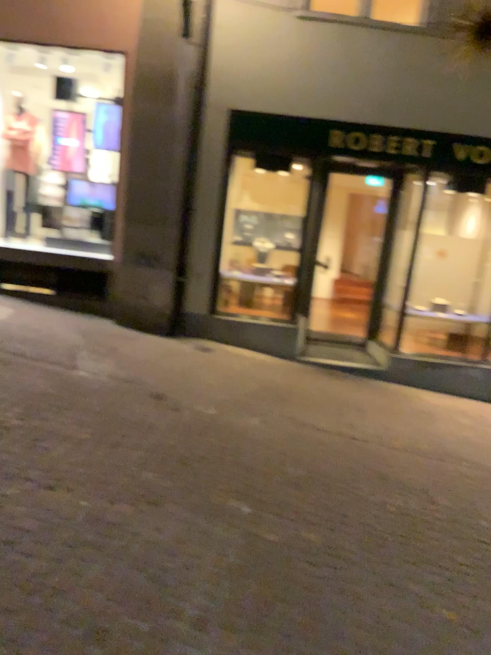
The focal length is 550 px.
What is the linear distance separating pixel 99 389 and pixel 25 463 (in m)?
1.55

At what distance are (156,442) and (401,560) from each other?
64.1 inches

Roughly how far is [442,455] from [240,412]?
1744 millimetres

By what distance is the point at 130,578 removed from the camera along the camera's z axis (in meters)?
2.12

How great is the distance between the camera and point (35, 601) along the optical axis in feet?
6.13

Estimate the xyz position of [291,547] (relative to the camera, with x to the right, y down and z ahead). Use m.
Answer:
(0.23, 1.10, 2.66)

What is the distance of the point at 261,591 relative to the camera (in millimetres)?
2250

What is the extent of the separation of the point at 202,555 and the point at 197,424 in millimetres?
1750

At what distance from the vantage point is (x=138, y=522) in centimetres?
254

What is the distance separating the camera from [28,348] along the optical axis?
4918 millimetres

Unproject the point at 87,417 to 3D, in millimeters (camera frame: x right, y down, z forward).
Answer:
(-1067, 654, 3723)

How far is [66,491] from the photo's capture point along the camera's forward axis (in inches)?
105

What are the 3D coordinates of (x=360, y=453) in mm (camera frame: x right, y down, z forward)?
(903, 1031, 4281)

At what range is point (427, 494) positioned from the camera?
12.4ft

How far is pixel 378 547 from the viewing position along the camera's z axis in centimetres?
288

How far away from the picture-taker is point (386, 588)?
2518mm

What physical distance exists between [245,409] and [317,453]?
92cm
